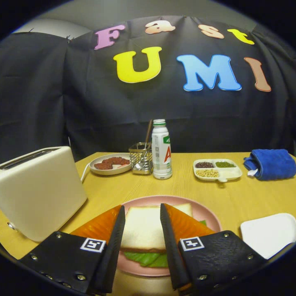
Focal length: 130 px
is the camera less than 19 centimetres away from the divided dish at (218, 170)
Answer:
No
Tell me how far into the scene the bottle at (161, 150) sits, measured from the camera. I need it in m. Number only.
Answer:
0.386
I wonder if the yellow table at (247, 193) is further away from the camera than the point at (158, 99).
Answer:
No
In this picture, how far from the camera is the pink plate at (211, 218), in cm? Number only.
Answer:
18.2
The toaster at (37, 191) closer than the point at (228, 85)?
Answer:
Yes
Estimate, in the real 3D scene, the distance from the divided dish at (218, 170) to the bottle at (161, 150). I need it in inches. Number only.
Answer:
8.0
